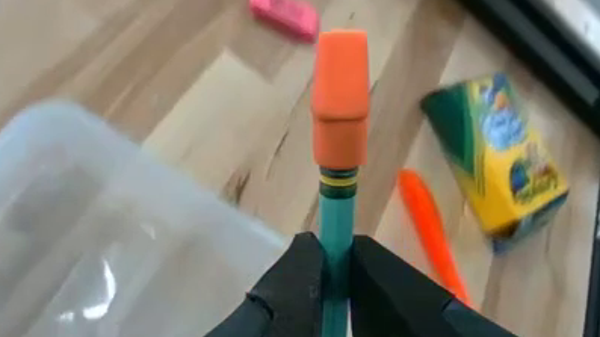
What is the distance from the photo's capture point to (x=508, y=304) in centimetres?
32.5

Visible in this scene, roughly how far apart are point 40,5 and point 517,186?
0.994ft

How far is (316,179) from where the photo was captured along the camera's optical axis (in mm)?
284

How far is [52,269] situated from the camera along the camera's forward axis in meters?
0.199

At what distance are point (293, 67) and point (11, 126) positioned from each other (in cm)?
16.0

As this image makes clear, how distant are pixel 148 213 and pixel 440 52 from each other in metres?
0.266

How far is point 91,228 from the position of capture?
0.213 meters

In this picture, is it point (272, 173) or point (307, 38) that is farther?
point (307, 38)

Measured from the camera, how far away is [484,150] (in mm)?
328

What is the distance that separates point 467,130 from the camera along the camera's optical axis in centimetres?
33.1

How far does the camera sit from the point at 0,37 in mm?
223

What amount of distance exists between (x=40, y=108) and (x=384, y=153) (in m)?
0.199

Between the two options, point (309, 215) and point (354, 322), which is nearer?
point (354, 322)

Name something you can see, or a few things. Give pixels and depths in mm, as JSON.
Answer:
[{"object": "teal pencil", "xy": [334, 225], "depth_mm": 94}]

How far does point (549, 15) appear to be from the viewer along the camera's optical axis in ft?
1.465

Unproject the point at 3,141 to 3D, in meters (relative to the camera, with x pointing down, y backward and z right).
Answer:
(-0.012, -0.208, -0.127)

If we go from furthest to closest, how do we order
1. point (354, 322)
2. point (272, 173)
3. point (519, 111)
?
1. point (519, 111)
2. point (272, 173)
3. point (354, 322)

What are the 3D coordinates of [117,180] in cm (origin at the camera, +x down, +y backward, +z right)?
(0.6, -22.6, -8.5)
